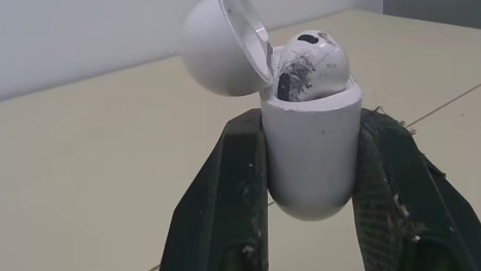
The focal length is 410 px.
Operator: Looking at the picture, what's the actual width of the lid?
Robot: Around 1.7cm.
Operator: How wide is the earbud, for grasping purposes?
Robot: Around 1.3cm.
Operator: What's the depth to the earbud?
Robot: Around 7.6cm.
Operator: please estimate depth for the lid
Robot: Around 6.9cm.
